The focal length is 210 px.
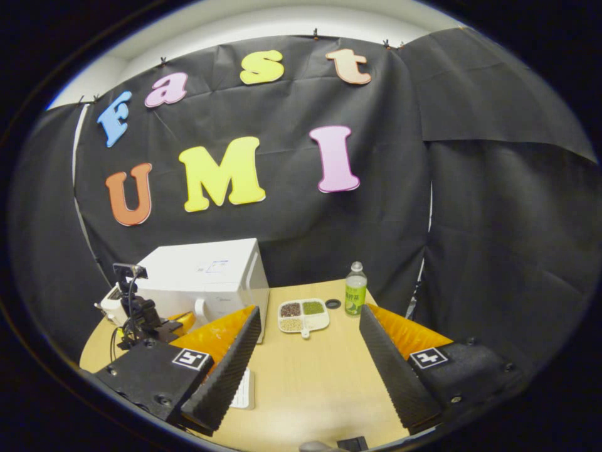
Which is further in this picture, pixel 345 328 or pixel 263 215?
pixel 263 215

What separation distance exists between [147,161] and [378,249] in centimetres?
115.6

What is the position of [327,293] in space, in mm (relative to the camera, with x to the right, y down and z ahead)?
(93, 274, 679)

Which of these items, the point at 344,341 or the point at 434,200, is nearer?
the point at 344,341

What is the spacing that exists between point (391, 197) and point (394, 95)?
0.550m

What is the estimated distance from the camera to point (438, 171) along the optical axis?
674 mm

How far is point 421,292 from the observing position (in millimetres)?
903

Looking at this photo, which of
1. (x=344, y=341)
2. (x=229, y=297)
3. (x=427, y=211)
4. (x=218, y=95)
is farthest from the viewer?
(x=427, y=211)

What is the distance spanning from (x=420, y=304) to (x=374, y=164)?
0.888 metres

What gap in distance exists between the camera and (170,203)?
74.2 cm

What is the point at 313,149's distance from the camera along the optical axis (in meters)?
0.732

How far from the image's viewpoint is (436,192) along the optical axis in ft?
2.343

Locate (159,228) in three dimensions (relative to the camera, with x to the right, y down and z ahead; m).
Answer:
(-0.654, 0.007, 0.759)

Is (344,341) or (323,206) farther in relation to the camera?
(323,206)

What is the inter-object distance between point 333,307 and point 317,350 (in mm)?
188

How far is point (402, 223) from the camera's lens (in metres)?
0.804

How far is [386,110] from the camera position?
26.37 inches

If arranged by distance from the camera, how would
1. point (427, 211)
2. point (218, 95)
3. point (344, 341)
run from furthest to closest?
1. point (427, 211)
2. point (218, 95)
3. point (344, 341)

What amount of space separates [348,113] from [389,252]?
708mm

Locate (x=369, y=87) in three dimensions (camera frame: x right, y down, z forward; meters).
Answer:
(0.294, -0.686, 0.632)

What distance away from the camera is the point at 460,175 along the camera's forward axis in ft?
1.838

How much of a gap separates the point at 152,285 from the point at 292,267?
0.575 metres

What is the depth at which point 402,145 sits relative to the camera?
71.3 centimetres
